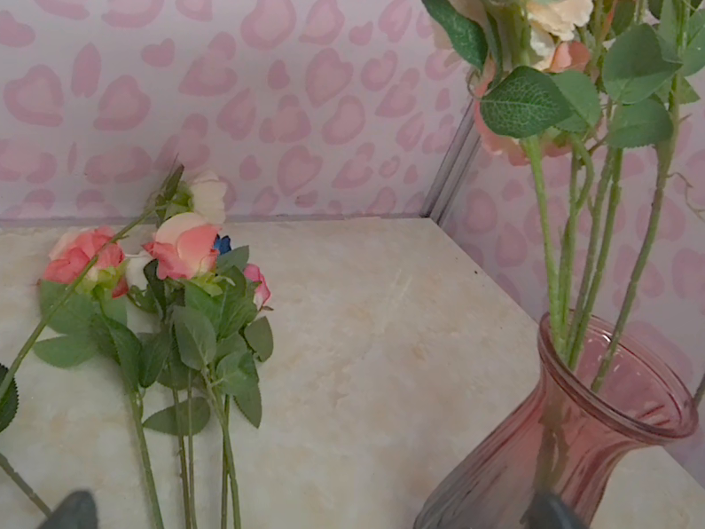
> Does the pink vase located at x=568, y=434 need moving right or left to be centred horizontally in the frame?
left
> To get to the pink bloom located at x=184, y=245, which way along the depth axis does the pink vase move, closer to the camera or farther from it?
farther
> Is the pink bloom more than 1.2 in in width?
yes
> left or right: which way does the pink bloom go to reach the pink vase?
right
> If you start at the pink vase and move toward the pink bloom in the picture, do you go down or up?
up
